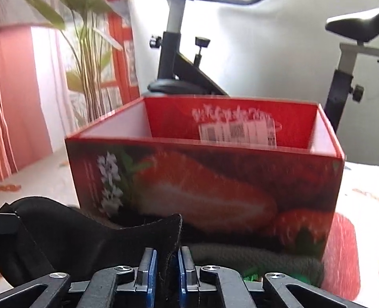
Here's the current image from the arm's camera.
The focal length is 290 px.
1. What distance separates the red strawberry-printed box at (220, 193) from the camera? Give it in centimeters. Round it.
about 30 centimeters
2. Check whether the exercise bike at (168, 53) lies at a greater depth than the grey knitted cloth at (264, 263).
yes
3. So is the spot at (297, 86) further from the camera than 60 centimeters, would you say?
yes
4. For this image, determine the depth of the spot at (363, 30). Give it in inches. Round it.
about 28 inches
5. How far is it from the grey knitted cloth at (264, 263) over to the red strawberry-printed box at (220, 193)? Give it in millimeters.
about 84 millimeters
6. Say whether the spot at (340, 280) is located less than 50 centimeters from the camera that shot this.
yes
